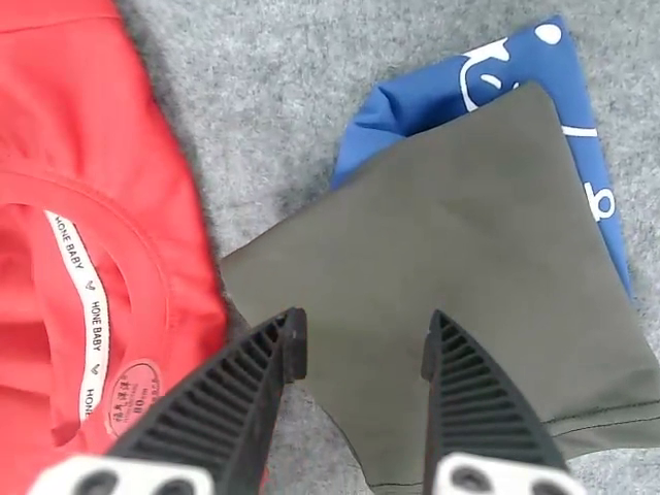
What distance separates the olive shirt at (484,238) from the camera?
(1) 19.8 cm
(2) 13.7 cm
-> (1) 19.8 cm
What is the depth value of the point at (281,236)?
(1) 18.9 cm
(2) 9.9 cm
-> (1) 18.9 cm
Tell me how far into the scene the point at (60,414) sits, measured from the camera.
(1) 11.4 cm
(2) 117.0 cm
(3) 53.9 cm
(4) 24.8 cm
-> (4) 24.8 cm
How much distance separates the camera from the point at (352,278)?
(1) 36.8 cm
(2) 19.5 cm
(3) 5.4 cm
(4) 10.3 cm
-> (2) 19.5 cm
What's the z-distance of the point at (518,231) from the camera?
(1) 38.2 cm
(2) 19.9 cm
-> (2) 19.9 cm
Calculate the distance from the point at (336,292) to the olive shirt at (484,238).
(1) 11.9 cm
(2) 6.6 cm
(3) 2.1 cm
(4) 3.7 cm
-> (2) 6.6 cm
Report the depth value at the point at (566,72).
(1) 20.4 cm
(2) 38.9 cm
(3) 74.3 cm
(4) 10.7 cm
-> (1) 20.4 cm
What's the depth of the point at (330,106) in this frame?
(1) 15.2 cm
(2) 32.3 cm
(3) 22.2 cm
(4) 47.1 cm
-> (3) 22.2 cm
